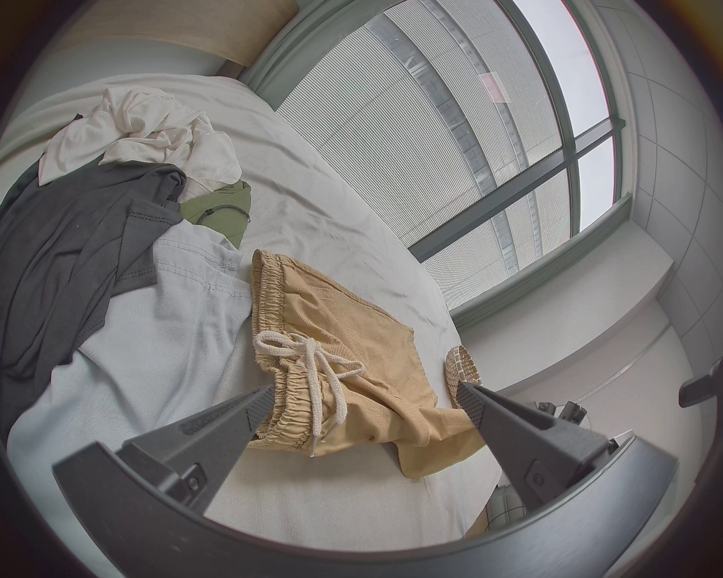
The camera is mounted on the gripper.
more remote of point (x=504, y=305) and point (x=475, y=377) - point (x=504, y=305)
point (x=362, y=340) distance from viewpoint - 14.3 inches
depth to point (x=235, y=282) - 8.4 inches
point (x=356, y=467) depth value - 8.1 inches
point (x=481, y=187) observed depth - 47.1 inches
point (x=490, y=189) z-depth - 47.3 inches
point (x=481, y=187) to point (x=490, y=189) dist - 3.4 inches
measured distance point (x=356, y=467) to point (x=235, y=282) - 11.4 inches
